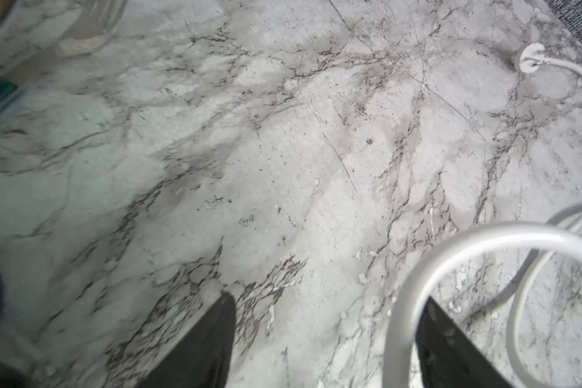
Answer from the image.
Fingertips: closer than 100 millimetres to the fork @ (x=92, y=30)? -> Nope
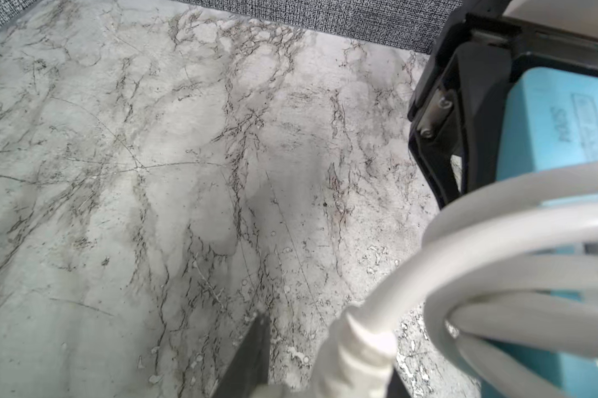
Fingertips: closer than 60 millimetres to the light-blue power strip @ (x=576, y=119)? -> Nope
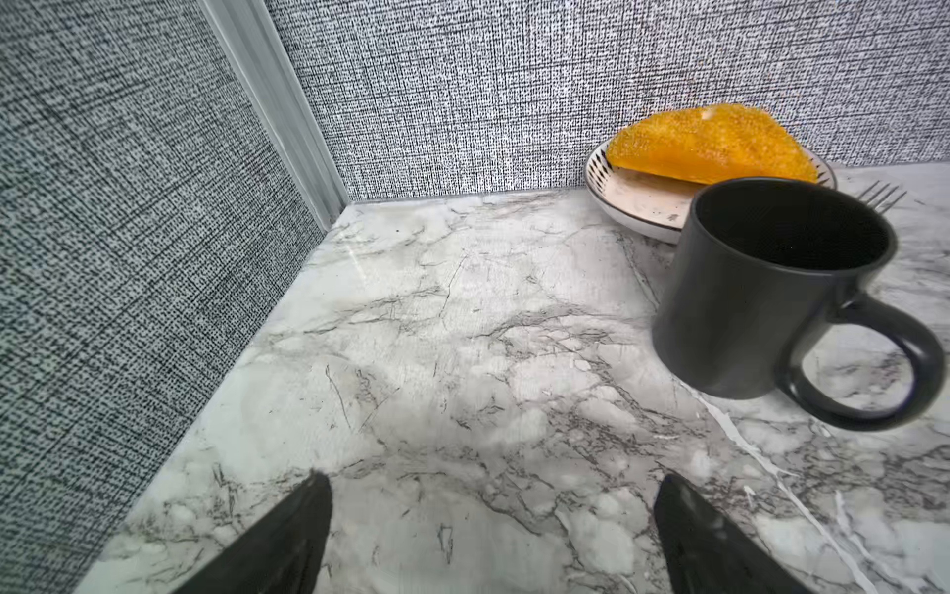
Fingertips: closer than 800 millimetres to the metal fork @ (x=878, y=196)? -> Yep
